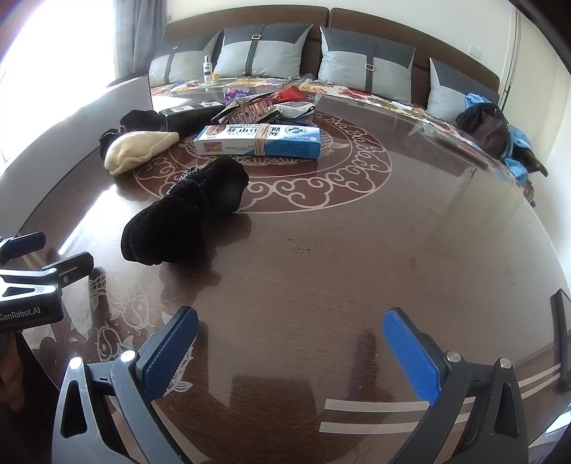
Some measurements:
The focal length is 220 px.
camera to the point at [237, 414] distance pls About 3.4 in
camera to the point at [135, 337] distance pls About 4.0 in
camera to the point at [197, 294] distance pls About 5.0 in
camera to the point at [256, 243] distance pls About 6.1 in
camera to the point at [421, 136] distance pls About 14.5 in
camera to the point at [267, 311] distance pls About 4.9 in
